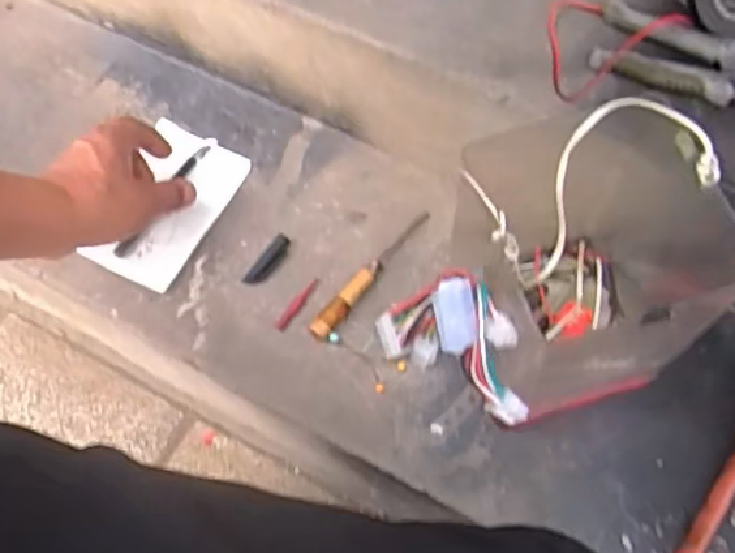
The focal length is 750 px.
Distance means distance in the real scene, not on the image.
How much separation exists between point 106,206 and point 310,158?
0.708 feet

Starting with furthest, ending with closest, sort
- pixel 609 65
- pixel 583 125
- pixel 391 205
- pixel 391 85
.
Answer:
pixel 391 205 → pixel 391 85 → pixel 609 65 → pixel 583 125

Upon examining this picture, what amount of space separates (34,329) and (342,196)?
39.2 cm

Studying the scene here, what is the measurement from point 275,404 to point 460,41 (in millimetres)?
314

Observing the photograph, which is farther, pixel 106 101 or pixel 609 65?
pixel 106 101

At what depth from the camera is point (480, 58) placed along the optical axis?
558 mm

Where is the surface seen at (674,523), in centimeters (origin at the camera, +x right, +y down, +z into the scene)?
(22.4, 18.0, 54.6)

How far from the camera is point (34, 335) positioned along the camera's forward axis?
2.673 ft

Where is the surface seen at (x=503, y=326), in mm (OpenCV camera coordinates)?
(78, 29, 430)

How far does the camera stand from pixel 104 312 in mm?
635

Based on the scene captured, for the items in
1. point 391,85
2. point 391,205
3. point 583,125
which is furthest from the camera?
point 391,205

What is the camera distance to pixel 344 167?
0.680 metres

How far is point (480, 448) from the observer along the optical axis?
57.9 centimetres

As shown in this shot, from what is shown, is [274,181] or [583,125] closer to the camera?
[583,125]

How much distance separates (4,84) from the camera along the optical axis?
0.745 m

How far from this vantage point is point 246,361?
60.5cm

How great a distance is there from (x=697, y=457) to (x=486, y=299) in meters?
0.249

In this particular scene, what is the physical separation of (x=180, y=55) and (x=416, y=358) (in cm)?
37.8

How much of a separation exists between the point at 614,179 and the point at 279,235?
277mm

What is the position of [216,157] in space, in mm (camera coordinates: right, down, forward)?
(-139, -110, 690)

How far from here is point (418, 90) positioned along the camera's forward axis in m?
0.580

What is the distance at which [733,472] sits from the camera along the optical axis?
531mm

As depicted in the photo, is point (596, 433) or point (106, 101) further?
point (106, 101)
